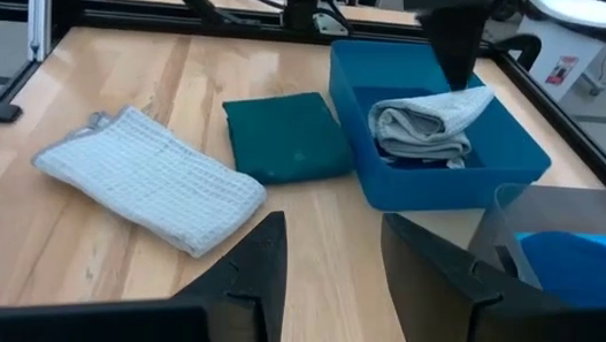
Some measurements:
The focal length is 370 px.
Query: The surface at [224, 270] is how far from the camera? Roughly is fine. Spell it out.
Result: three inches
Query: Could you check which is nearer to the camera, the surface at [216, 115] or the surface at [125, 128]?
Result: the surface at [125, 128]
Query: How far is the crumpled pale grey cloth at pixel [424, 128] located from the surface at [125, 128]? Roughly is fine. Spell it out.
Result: thirteen inches
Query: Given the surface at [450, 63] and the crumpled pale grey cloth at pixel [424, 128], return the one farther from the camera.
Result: the crumpled pale grey cloth at pixel [424, 128]
